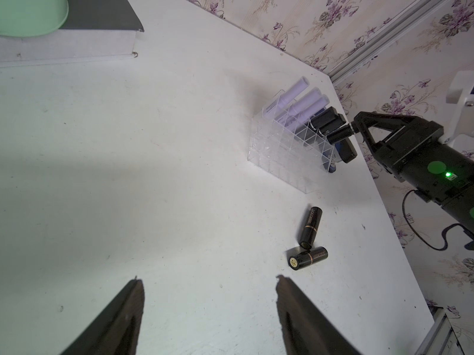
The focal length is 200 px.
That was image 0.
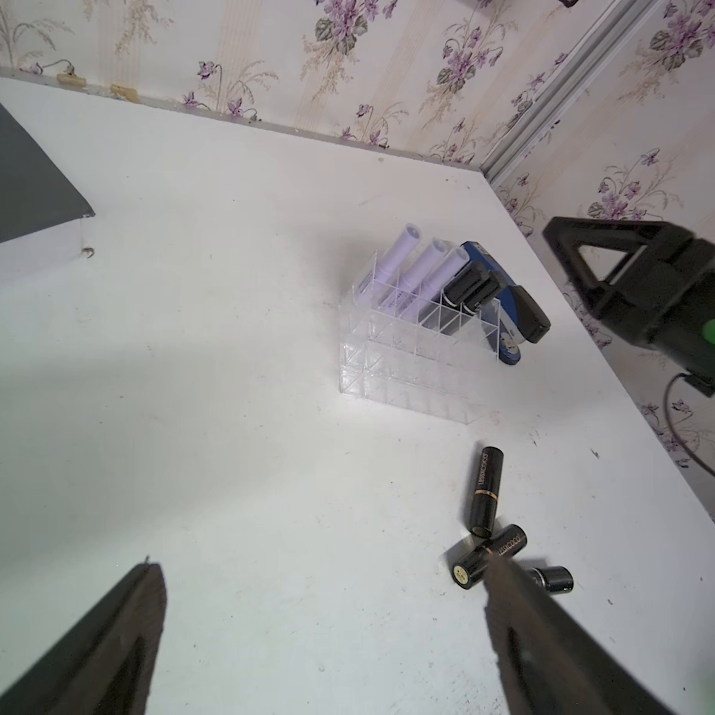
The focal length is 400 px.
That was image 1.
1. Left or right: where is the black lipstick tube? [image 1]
right
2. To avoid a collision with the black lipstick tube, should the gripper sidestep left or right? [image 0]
left
